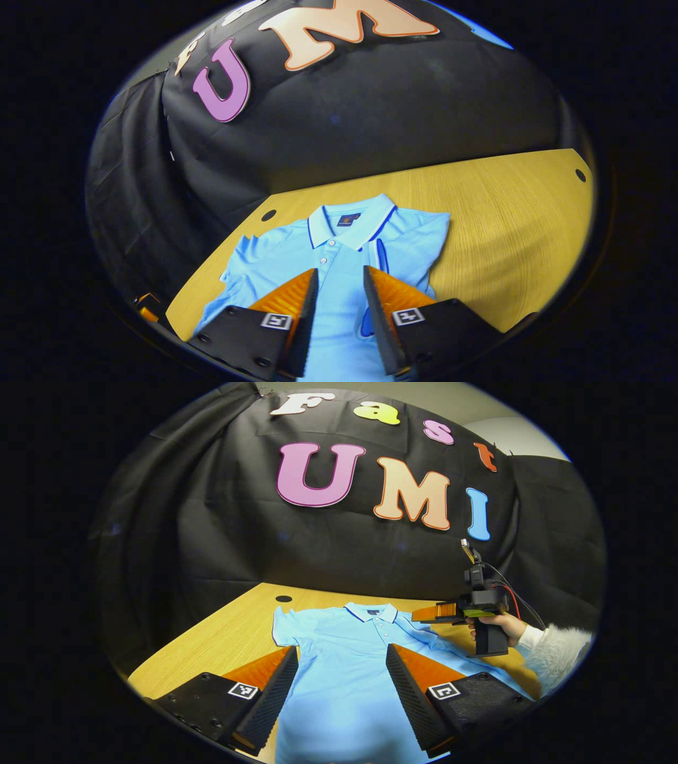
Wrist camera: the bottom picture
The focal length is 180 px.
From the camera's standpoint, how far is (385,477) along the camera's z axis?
55.3 cm

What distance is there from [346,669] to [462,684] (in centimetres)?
22.6

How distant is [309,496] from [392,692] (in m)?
0.640

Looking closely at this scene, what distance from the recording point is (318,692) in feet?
0.613

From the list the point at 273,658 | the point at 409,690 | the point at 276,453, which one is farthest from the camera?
the point at 276,453

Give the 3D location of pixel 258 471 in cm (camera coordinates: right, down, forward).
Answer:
(-30.7, -43.4, 52.1)

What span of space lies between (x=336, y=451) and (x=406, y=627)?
0.714 metres

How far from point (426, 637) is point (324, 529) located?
48.4cm

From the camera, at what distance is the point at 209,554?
550 millimetres

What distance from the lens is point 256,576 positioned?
620 mm

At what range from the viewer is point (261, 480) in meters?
0.531

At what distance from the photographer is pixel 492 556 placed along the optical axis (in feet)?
1.934

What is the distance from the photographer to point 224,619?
0.335 metres

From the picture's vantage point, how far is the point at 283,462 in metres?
0.523

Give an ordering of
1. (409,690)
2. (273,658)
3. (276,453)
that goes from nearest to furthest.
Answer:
(409,690) → (273,658) → (276,453)

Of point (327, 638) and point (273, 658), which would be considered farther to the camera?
point (327, 638)

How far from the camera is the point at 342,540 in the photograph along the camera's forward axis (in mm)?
600

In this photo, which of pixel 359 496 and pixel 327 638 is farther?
pixel 359 496

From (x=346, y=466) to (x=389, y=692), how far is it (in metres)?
0.724

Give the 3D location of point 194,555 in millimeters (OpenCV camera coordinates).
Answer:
(-581, -82, 532)

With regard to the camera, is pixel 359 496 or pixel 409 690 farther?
pixel 359 496

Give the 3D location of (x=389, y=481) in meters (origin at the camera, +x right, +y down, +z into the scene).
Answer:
(0.184, -0.381, 0.555)

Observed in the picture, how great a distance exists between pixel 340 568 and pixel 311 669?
435 millimetres
